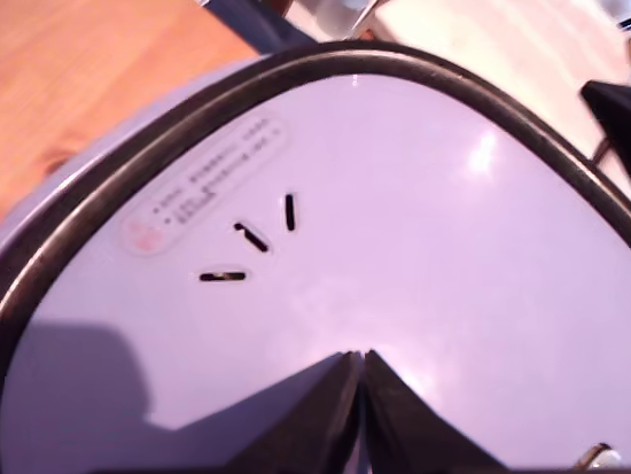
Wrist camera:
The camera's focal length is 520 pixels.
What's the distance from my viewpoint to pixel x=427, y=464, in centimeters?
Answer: 7.7 centimeters.
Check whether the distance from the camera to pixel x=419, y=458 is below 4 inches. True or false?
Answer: True.
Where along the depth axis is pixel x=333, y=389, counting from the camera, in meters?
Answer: 0.107 meters.
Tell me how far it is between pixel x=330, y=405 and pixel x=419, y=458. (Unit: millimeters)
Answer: 24 millimeters.
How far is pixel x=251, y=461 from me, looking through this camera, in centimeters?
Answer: 8.1 centimeters.
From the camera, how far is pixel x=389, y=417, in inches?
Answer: 3.7 inches.
